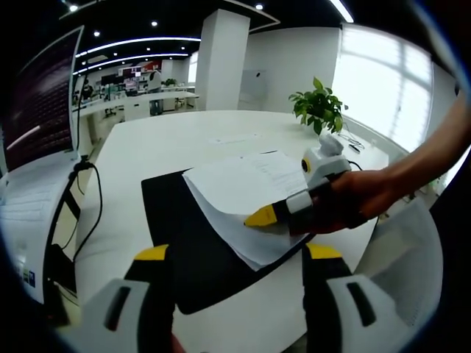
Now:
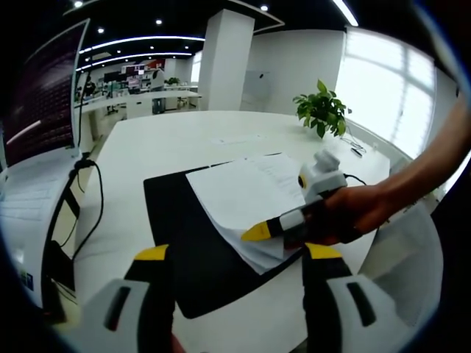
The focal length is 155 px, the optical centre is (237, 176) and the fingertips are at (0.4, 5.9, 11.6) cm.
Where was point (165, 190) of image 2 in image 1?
[162, 190]
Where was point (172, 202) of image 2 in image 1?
[169, 202]
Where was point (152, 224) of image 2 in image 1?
[150, 224]
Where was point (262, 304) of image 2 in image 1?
[259, 300]
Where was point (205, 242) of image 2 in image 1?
[202, 240]
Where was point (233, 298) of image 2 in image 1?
[230, 293]
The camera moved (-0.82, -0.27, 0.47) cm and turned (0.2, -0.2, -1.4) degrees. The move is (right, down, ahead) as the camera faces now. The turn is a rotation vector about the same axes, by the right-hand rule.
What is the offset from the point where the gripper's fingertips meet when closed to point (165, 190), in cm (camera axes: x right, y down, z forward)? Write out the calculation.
In image 1: (162, 190)
Lens distortion: small
Corrected for the turn = (162, 190) rotated by (-0.2, 0.2, 1.4) degrees = (162, 189)
Disparity in x = 162 - 165 = -3 px, too small to triangulate
Depth by eye ≈ 32.3 cm
Right of the camera ≈ -16.2 cm
Down from the camera ≈ 3.2 cm
Offset = (right, down, depth) - fingertips = (-16.2, 3.2, 32.3) - (0.4, 5.9, 11.6) = (-16.6, -2.7, 20.7) cm
Would the fingertips close on that exact spot? no
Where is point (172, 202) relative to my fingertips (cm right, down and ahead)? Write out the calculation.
In image 1: (169, 202)
Lens distortion: small
Corrected for the turn = (169, 202) rotated by (-0.2, 0.2, 1.4) degrees = (169, 201)
Disparity in x = 169 - 172 = -3 px, too small to triangulate
Depth by eye ≈ 29.8 cm
Right of the camera ≈ -13.3 cm
Down from the camera ≈ 5.4 cm
Offset = (right, down, depth) - fingertips = (-13.3, 5.4, 29.8) - (0.4, 5.9, 11.6) = (-13.7, -0.5, 18.2) cm
Would the fingertips close on that exact spot? no
